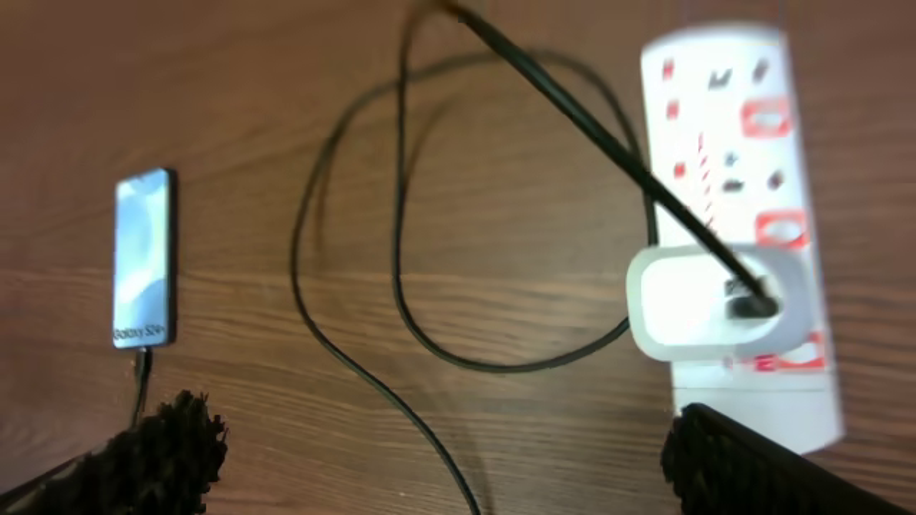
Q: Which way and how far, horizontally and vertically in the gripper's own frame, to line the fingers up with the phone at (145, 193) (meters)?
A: It's 0.286 m left and 0.054 m down in the gripper's frame.
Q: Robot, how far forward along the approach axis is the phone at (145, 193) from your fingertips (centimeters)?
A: Approx. 33.5 cm.
